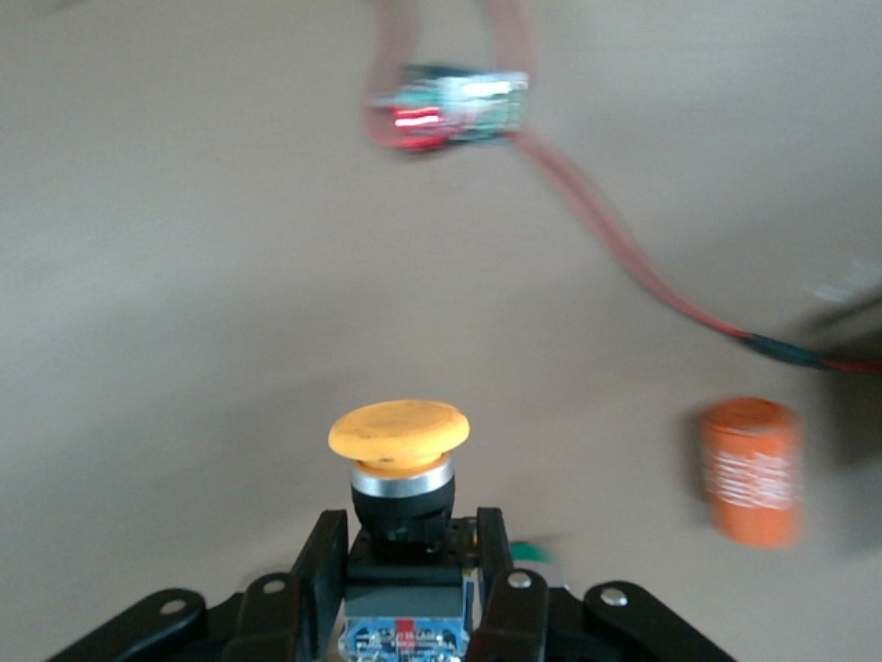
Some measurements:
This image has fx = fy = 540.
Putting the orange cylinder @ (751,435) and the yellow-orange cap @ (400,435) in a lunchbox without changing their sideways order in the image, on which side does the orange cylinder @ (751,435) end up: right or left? Right.
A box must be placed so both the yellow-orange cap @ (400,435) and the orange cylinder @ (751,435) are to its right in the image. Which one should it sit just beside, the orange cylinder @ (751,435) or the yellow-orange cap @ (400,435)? The yellow-orange cap.
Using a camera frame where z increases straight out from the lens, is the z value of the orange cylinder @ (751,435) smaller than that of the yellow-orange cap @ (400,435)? No.
